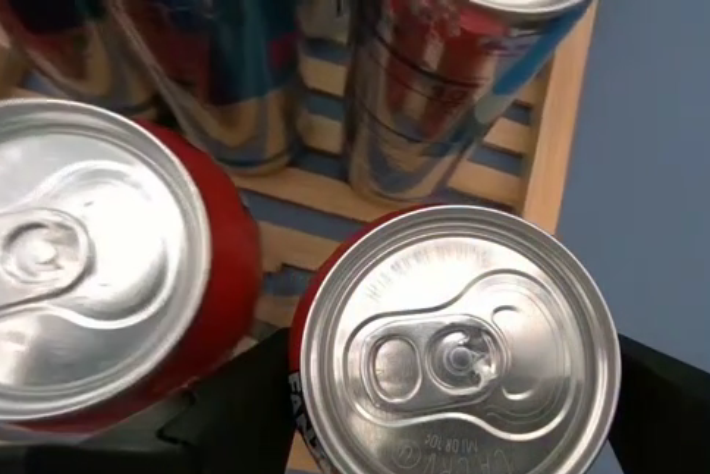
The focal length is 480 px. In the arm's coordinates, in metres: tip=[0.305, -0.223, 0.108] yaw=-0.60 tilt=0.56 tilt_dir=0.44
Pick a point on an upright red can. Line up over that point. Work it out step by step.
Upright red can: pixel (458, 369)
Spot straight below the gripper: (446, 351)
Gap right in the image ~ -0.007 m, ignoring height (the point only appears right of the landing spot because of the viewpoint)
Gap up in the image ~ -0.001 m
Image right, in the arm's axes = (cos(yaw), sin(yaw)) = (cos(-0.60), sin(-0.60)) = (0.825, -0.565)
Image up, in the arm's axes = (-sin(yaw), cos(yaw)) = (0.565, 0.825)
Move = gap right * image right + gap up * image up = -0.007 * (0.825, -0.565) + (-0.001) * (0.565, 0.825) = (-0.006, 0.003) m
New position = tip + move = (0.305, -0.223) + (-0.006, 0.003) = (0.299, -0.220) m
Distance to move = sqrt((-0.006)**2 + 0.003**2) = 0.007 m
Lined up before moving (within 0.02 m)? 0.007 < 0.02, so yes
